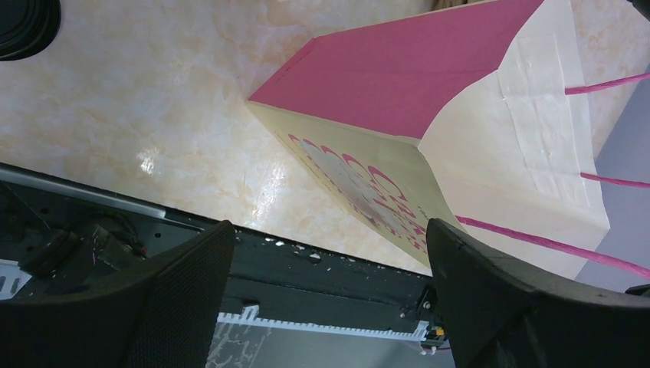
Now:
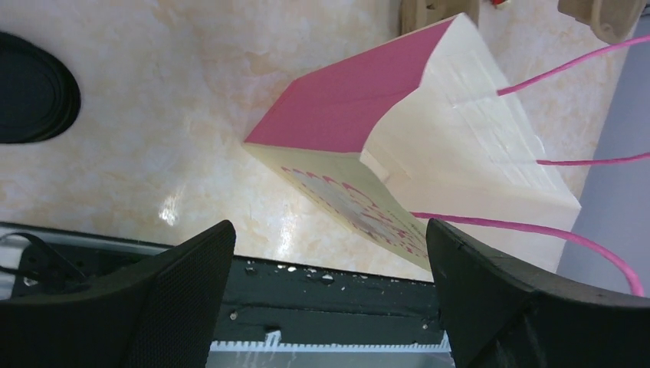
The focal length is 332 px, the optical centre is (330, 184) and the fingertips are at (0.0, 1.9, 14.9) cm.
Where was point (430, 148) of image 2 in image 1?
[454, 139]
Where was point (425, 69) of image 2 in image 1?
[506, 49]
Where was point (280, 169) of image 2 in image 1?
[287, 136]
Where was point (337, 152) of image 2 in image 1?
[382, 133]
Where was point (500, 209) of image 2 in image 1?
[515, 216]
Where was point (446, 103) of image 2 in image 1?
[495, 92]
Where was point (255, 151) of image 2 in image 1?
[260, 112]
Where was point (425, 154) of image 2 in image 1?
[444, 144]
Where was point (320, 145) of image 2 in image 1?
[357, 119]
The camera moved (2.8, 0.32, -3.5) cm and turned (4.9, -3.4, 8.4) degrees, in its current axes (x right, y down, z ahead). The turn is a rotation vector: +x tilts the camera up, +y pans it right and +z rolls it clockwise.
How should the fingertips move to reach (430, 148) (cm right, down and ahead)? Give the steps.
Same point in image 1: (454, 139)
Lens distortion: small
Corrected for the turn = (454, 139) rotated by (-4.9, 3.4, -8.4) degrees = (469, 148)
Disparity in x = 469 − 430 = 39 px
Pixels from centre = 469 − 330 = 139 px
Depth = (focal length × move right − pixels from centre × move ahead) ÷ disparity = (332 × 2.8 − 139 × (-3.5)) ÷ 39 = (929.6 − (-486.5)) ÷ 39 = 1416.1 ÷ 39 = 36.3 cm
Right of the camera = (x − centre x) × depth ÷ focal length = (430 − 330) × 36.3 ÷ 332 = 10.9 cm
Down from the camera = (y − centre y) × depth ÷ focal length = (148 − 184) × 36.3 ÷ 332 = -3.9 cm
Offset = (right, down, depth) − fingertips = (10.9, -3.9, 36.3) − (0.0, 1.9, 14.9) = (10.9, -5.8, 21.4) cm
Would closing now pinch that exact spot? no
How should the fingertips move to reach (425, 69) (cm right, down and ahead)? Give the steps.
Same point in image 1: (506, 49)
Lens distortion: small
Corrected for the turn = (506, 49) rotated by (-4.9, 3.4, -8.4) degrees = (506, 52)
Disparity in x = 506 − 425 = 81 px
Pixels from centre = 506 − 330 = 176 px
Depth = (focal length × move right − pixels from centre × move ahead) ÷ disparity = (332 × 2.8 − 176 × (-3.5)) ÷ 81 = (929.6 − (-616)) ÷ 81 = 1545.6 ÷ 81 = 19.1 cm
Right of the camera = (x − centre x) × depth ÷ focal length = (425 − 330) × 19.1 ÷ 332 = 5.5 cm
Down from the camera = (y − centre y) × depth ÷ focal length = (69 − 184) × 19.1 ÷ 332 = -6.6 cm
Offset = (right, down, depth) − fingertips = (5.5, -6.6, 19.1) − (0.0, 1.9, 14.9) = (5.5, -8.5, 4.2) cm
Would closing now pinch that exact spot? no
